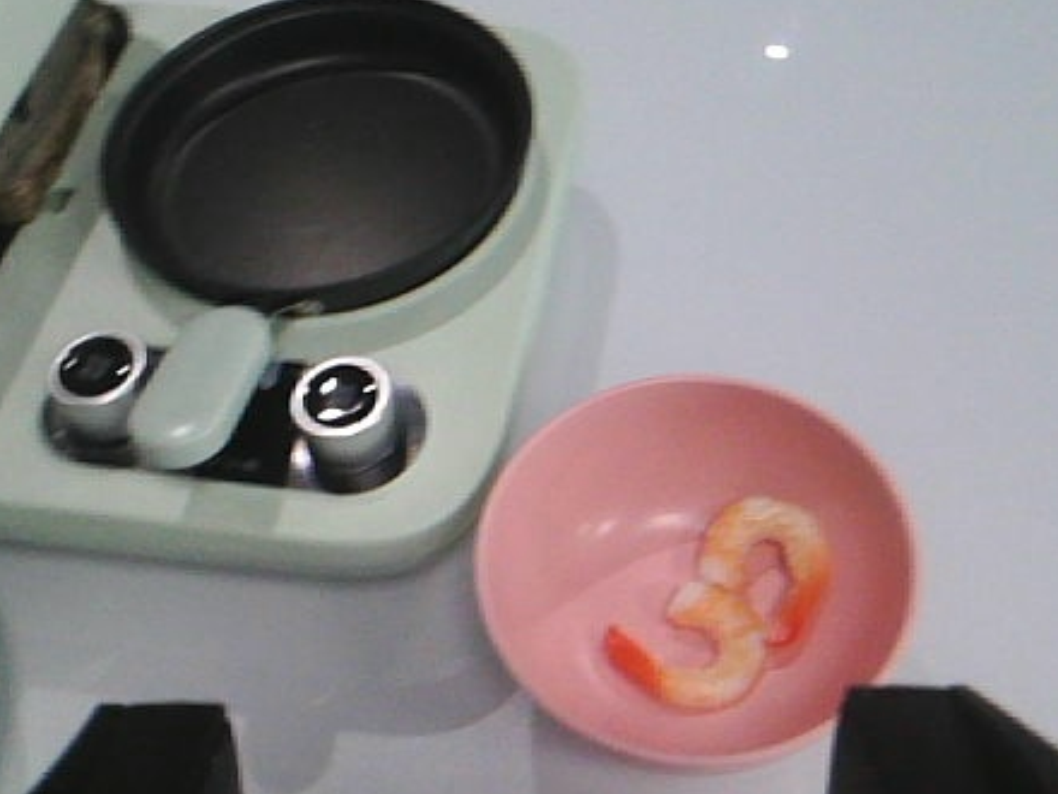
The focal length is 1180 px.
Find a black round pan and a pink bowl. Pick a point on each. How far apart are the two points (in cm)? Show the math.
Black round pan: at (323, 150), depth ≈ 47.6 cm
Pink bowl: at (595, 520), depth ≈ 41.0 cm
Difference in the image plane ≈ 17.9 cm
Depth difference = 47.6 − 41.0 = 6.6 cm
Distance = √(difference in the image plane² + depth difference²) = √(17.9² + 6.6²) = 19.1 cm
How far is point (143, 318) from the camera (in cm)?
42.9
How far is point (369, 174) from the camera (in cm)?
46.7
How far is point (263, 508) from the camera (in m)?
0.38
